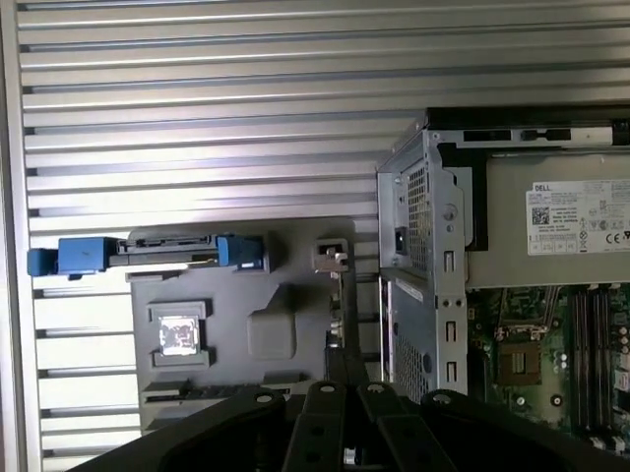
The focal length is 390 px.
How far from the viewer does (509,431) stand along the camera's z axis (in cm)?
9.0

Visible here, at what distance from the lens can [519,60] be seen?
37.8 cm

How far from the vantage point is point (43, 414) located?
381 millimetres

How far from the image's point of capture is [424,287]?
23.7 cm

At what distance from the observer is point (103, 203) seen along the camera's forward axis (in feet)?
1.239

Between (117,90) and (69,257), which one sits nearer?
(69,257)

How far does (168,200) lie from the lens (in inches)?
14.88

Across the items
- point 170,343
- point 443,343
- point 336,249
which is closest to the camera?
point 443,343

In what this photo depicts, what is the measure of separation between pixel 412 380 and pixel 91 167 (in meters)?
0.350

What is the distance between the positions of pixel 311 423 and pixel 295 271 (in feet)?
0.931

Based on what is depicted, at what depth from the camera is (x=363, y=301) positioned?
38.0cm

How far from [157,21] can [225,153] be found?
5.76 inches

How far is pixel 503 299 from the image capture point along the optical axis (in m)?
0.349

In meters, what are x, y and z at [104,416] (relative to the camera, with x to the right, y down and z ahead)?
(-0.208, 0.174, 0.379)

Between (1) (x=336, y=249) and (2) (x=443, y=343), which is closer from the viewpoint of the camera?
(2) (x=443, y=343)

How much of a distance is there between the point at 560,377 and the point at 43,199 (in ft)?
1.742

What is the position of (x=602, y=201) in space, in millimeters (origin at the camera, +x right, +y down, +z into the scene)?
(168, -23, 225)

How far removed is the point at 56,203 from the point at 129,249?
21.3 centimetres

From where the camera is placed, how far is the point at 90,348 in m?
0.378

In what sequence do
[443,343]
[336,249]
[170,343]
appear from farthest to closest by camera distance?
[170,343] → [336,249] → [443,343]

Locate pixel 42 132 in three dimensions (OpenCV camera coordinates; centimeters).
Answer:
(-26.7, -10.6, 37.7)

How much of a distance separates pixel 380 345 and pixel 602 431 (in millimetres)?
223

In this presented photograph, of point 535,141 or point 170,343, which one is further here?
point 170,343
